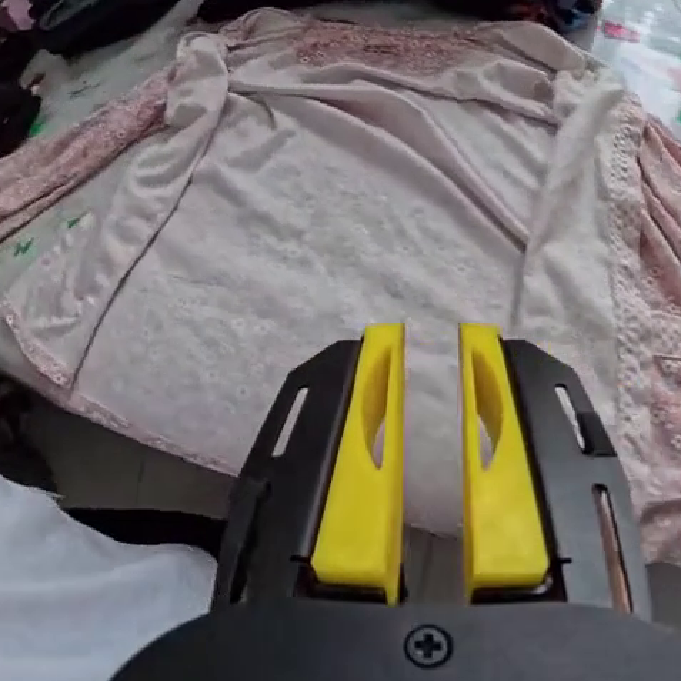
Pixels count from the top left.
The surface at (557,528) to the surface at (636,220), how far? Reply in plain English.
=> Straight-line distance, the surface at (557,528) to the surface at (636,220): 338 mm.
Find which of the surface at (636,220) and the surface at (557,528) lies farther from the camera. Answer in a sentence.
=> In this photo, of the surface at (636,220) and the surface at (557,528), the more distant one is the surface at (636,220).
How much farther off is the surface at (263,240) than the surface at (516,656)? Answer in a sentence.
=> Along the viewing axis, the surface at (263,240) lies beyond the surface at (516,656) by 290 mm.
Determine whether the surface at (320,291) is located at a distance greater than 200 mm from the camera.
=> yes
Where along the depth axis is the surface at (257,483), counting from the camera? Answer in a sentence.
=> The depth of the surface at (257,483) is 77 mm.
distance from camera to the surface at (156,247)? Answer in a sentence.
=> In camera coordinates, the surface at (156,247) has a depth of 359 mm.
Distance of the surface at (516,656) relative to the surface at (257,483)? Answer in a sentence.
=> The segment joining the surface at (257,483) and the surface at (516,656) has a length of 55 mm.
